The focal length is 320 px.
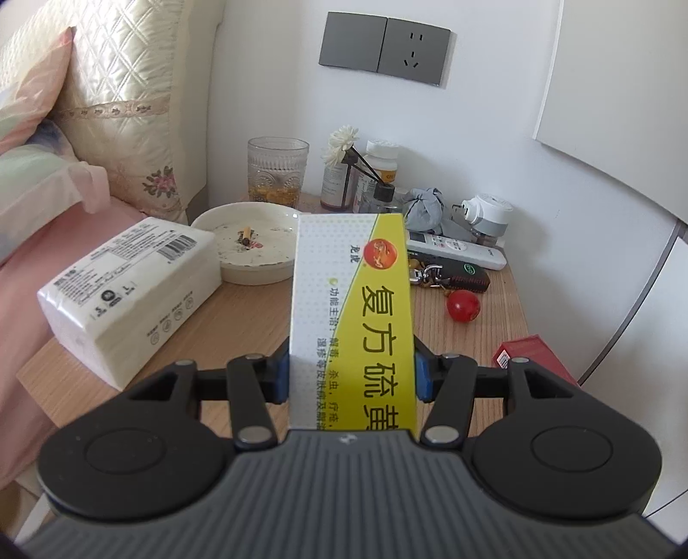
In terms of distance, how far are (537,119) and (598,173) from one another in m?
0.130

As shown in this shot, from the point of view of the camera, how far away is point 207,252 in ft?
0.774

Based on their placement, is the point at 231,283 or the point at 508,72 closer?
the point at 231,283

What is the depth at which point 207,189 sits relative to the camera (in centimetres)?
54.1

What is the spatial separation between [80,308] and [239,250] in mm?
181

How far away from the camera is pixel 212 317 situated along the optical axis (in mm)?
240

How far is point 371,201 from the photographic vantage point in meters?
0.398

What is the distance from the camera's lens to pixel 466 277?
329mm

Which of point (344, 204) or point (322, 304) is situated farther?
point (344, 204)

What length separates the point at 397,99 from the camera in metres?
0.398

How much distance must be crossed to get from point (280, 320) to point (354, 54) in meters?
0.365

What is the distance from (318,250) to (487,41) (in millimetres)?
405

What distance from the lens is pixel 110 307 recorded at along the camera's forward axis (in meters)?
0.151

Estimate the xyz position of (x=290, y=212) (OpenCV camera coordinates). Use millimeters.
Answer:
(-67, -61, 366)

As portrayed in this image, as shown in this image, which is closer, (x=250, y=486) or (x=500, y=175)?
(x=250, y=486)

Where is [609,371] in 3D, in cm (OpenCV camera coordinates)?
(50.4, 20.7, 43.7)

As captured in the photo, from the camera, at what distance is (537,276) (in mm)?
460

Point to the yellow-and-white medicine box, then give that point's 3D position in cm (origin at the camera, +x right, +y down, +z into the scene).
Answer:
[353,310], at (0.2, 1.6, 11.3)
